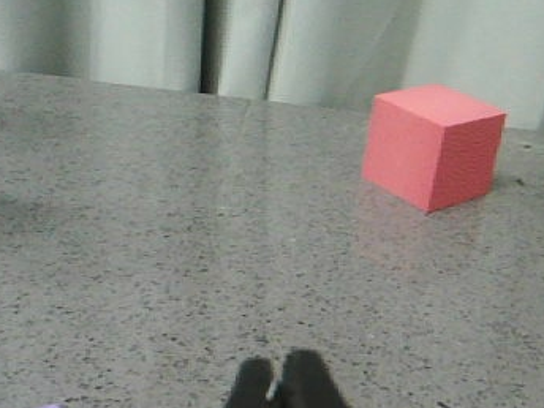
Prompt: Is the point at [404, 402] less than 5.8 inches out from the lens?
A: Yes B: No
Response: B

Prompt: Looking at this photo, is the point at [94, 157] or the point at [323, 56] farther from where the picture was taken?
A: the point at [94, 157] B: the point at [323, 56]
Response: B

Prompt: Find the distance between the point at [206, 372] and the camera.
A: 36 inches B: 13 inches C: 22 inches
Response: B

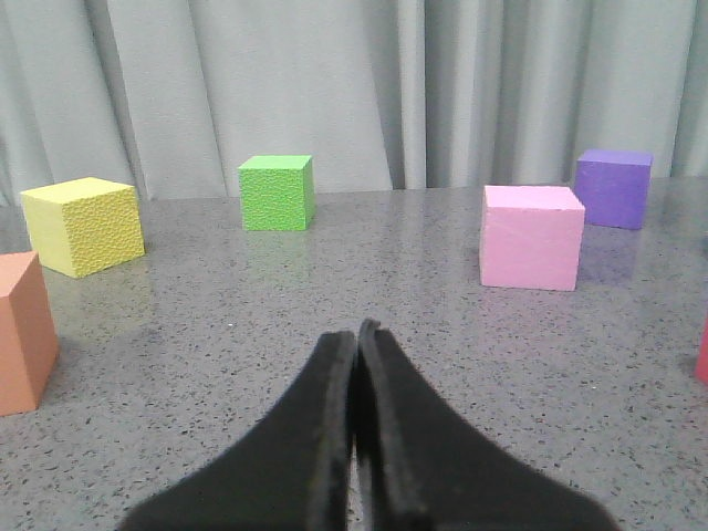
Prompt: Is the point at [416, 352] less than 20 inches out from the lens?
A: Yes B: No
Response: A

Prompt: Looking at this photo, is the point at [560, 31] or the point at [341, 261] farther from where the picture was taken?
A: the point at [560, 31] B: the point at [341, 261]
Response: A

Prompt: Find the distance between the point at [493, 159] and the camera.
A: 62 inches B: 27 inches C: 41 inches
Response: B

